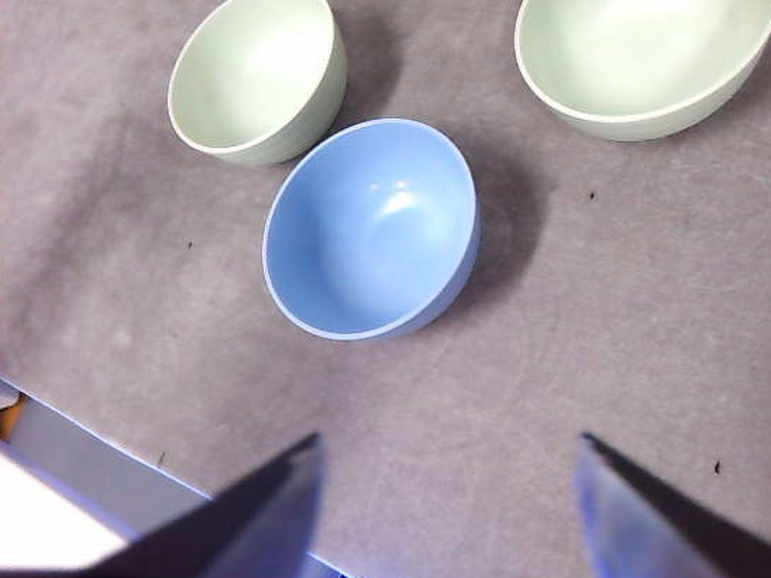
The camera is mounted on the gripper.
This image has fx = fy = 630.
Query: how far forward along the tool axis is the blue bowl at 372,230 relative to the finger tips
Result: Approximately 301 millimetres
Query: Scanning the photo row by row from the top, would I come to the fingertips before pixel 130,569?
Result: Yes
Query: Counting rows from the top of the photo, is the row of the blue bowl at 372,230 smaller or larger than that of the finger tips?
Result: Smaller
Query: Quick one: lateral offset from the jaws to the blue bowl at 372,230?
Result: Left 52 millimetres
